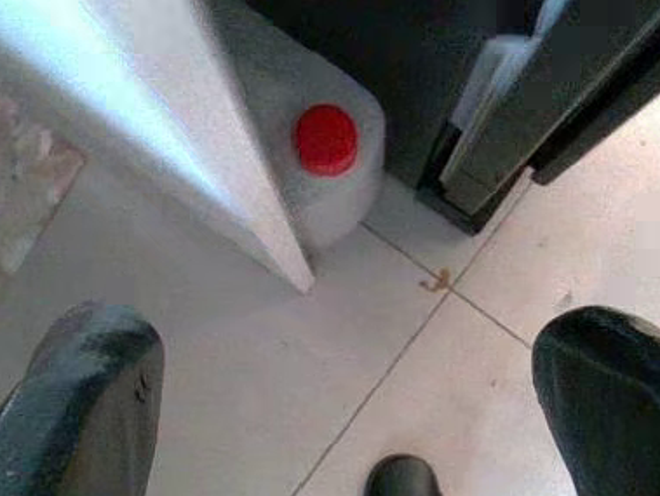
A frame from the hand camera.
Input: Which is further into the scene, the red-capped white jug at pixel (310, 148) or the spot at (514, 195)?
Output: spot at (514, 195)
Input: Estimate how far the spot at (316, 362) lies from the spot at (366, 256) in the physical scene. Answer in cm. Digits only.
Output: 11.1
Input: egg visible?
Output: No
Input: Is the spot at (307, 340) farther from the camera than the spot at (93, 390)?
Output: Yes
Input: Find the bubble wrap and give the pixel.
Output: Not found
